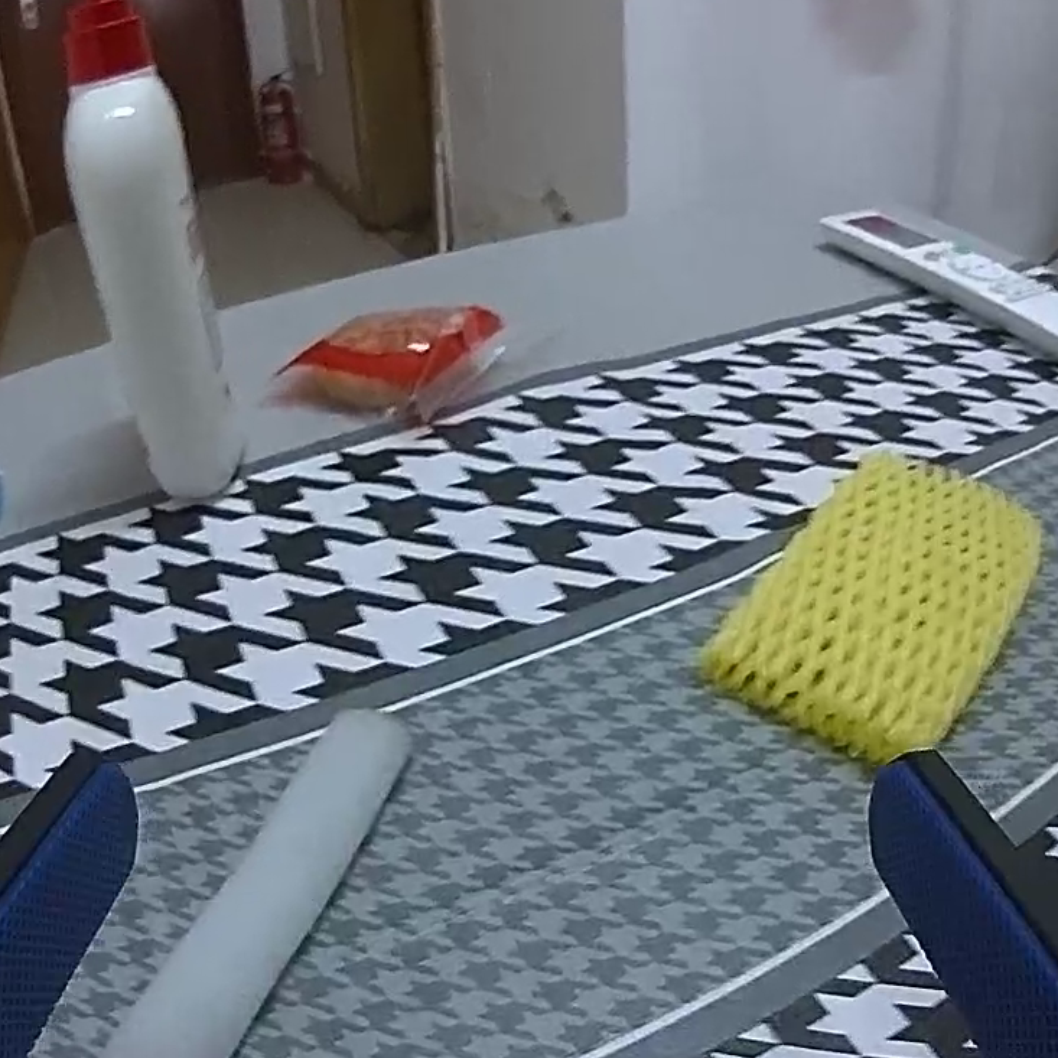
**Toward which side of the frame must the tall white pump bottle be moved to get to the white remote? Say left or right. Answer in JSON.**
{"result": "right"}

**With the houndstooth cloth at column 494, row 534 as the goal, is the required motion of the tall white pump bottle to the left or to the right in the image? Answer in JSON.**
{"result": "right"}

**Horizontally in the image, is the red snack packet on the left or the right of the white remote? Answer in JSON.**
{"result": "left"}

